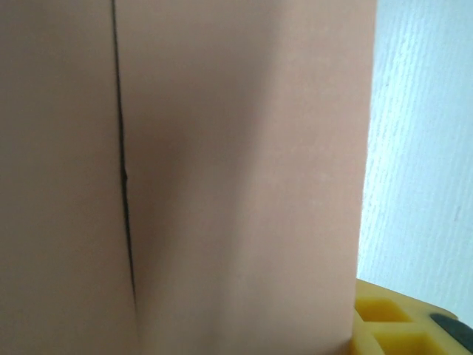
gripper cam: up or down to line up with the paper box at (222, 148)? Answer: up
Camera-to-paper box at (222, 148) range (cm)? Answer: approximately 4.7 cm
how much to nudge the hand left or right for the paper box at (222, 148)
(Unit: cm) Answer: left by 0.4 cm
